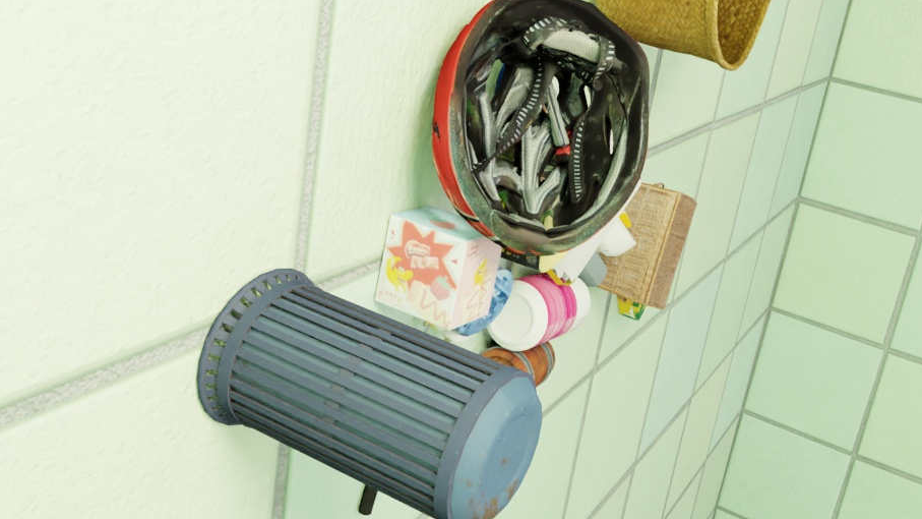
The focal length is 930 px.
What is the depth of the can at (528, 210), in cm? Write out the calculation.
Edge pixels: (545, 138), (536, 268)
Actual size ≈ 14.8 cm
Size in pixels = √((545 - 536)² + (268 - 138)²) = 130 px
Depth = focal length · actual size / size in pixels = 930 · 14.8 / 130 = 105.9 cm
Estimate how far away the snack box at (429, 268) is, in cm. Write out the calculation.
Edge pixels: (382, 255), (495, 279)
Actual size ≈ 11.7 cm
Size in pixels = √((495 - 382)² + (279 - 255)²) = 116 px
Depth = focal length · actual size / size in pixels = 930 · 11.7 / 116 = 93.8 cm
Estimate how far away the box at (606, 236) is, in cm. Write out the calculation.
Edge pixels: (541, 270), (641, 182)
Actual size ≈ 17.2 cm
Size in pixels = √((641 - 541)² + (270 - 182)²) = 133 px
Depth = focal length · actual size / size in pixels = 930 · 17.2 / 133 = 120.3 cm
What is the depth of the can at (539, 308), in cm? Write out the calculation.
Edge pixels: (487, 329), (588, 289)
Actual size ≈ 14.3 cm
Size in pixels = √((588 - 487)² + (329 - 289)²) = 109 px
Depth = focal length · actual size / size in pixels = 930 · 14.3 / 109 = 122.0 cm
